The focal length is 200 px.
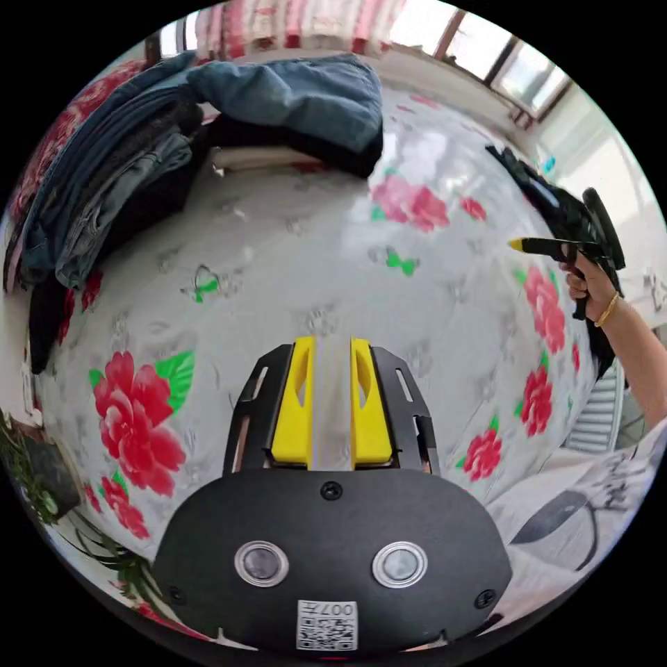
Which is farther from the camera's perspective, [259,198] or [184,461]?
[259,198]

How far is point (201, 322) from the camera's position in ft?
0.571

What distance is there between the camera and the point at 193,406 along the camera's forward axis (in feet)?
0.506

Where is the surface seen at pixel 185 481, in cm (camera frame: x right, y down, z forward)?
(-15.9, 15.1, 13.4)

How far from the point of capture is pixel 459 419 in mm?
189

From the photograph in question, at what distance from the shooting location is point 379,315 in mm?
199

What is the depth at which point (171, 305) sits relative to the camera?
173mm

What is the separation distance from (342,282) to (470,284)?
0.182 metres

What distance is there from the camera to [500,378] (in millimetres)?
208

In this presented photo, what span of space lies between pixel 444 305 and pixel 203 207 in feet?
1.159

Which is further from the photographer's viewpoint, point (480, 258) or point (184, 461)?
point (480, 258)

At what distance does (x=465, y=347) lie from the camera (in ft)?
0.678

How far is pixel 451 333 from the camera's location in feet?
0.679

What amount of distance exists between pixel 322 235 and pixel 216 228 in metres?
0.139

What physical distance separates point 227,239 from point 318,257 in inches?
4.56

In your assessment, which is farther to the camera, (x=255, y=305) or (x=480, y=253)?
(x=480, y=253)

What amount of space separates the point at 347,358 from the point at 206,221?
25.3cm

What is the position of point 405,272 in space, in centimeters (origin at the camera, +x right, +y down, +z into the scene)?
(8.2, -7.8, 21.5)

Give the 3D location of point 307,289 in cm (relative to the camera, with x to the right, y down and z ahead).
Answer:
(-2.9, -5.0, 19.5)

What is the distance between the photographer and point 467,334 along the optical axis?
0.691ft

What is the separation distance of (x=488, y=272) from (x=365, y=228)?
207mm
